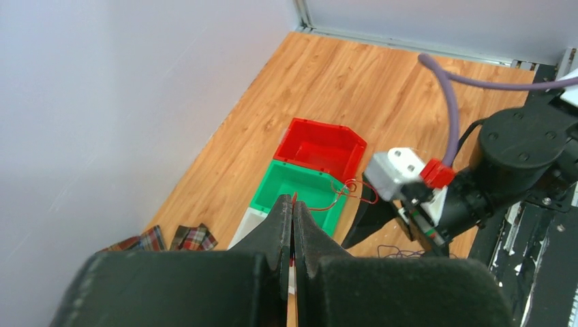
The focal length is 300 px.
Q: In three-dimensional space, how far apart are the surface at (435,99) and the surface at (213,96), in cm? A rough figure will do.
A: ~58 cm
Q: quick q: the surface at (213,96) farther from cam than the surface at (369,212)? Write 1 for yes and 0 for no.
A: 1
Q: Would you say the surface at (55,46) sits under 100 cm away from the camera? Write 1 for yes and 0 for no.
A: 1
Q: How far is the surface at (108,309) from where the picture was taken, in cm? A rough figure will do.
A: ~3 cm
Q: How far into the scene is the surface at (435,99), counting from the camera, in cm? A rough figure will do.
A: ~72 cm
Q: Need depth of the surface at (25,283) from the camera. Use cm. A rough figure will do.
A: ~59 cm
